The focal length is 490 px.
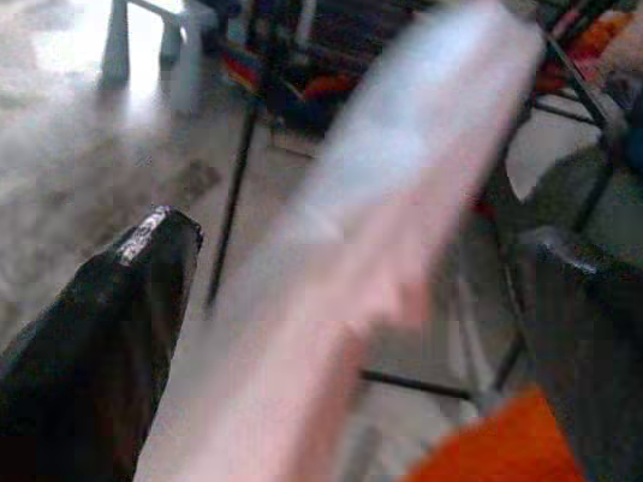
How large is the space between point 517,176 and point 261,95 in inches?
23.49

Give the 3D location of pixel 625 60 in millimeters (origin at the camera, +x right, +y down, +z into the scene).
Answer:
(589, -350, 949)

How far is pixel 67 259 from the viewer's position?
890 millimetres

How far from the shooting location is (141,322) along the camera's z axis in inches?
2.78

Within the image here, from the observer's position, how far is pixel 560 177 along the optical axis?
0.931 metres

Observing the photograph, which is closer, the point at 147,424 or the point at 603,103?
the point at 147,424

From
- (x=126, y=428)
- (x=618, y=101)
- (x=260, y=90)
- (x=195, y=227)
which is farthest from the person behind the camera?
(x=618, y=101)

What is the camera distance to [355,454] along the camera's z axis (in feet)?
2.665

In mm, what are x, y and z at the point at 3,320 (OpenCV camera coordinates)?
(-537, 134, 810)

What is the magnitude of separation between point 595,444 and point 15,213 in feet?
3.478

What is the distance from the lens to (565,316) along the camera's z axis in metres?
0.081

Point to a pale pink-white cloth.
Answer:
(402, 249)

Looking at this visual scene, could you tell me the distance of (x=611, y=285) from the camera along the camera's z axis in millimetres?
74

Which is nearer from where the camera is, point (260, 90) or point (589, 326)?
point (589, 326)

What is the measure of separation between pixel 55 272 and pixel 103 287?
925mm

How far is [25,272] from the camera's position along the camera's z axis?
2.818 ft

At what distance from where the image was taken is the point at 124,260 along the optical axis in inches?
2.85
